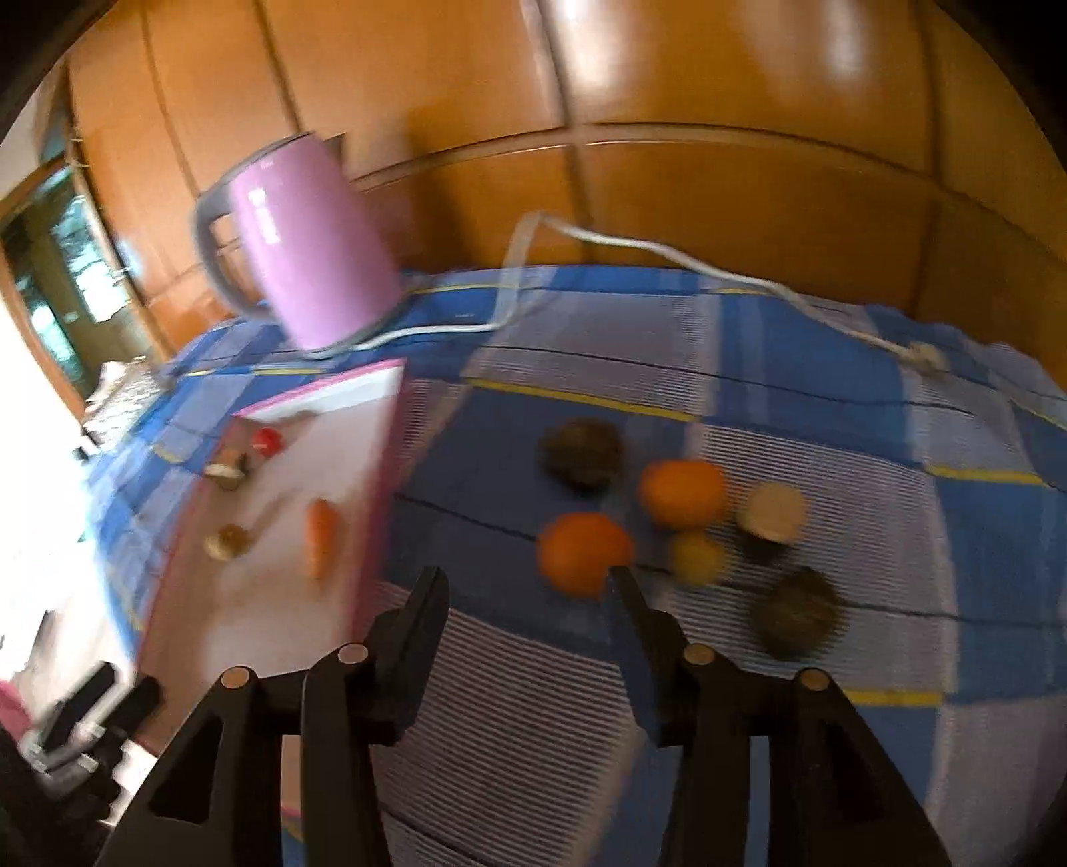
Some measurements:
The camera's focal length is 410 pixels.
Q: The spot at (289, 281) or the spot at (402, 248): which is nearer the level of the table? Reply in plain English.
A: Of the spot at (289, 281) and the spot at (402, 248), the spot at (402, 248) is lower.
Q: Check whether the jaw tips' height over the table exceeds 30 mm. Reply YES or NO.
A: YES
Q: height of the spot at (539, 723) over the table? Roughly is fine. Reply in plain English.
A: Measured up from the table, the spot at (539, 723) is at 0 mm.
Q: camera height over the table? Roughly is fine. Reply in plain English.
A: The lens's height over the table is 179 mm.
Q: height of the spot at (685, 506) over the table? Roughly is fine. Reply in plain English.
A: The spot at (685, 506) is 23 mm above the table.
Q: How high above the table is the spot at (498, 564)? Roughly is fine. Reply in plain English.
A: Relative to the table, the height of the spot at (498, 564) is 0 mm.
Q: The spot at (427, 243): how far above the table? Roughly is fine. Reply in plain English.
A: Relative to the table, the height of the spot at (427, 243) is 34 mm.
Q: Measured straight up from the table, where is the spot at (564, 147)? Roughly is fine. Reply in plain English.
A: Measured up from the table, the spot at (564, 147) is at 135 mm.
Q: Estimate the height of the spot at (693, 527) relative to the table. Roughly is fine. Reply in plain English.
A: The spot at (693, 527) is 15 mm above the table.
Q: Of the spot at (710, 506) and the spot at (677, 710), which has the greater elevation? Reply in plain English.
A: Of the spot at (710, 506) and the spot at (677, 710), the spot at (677, 710) is higher.
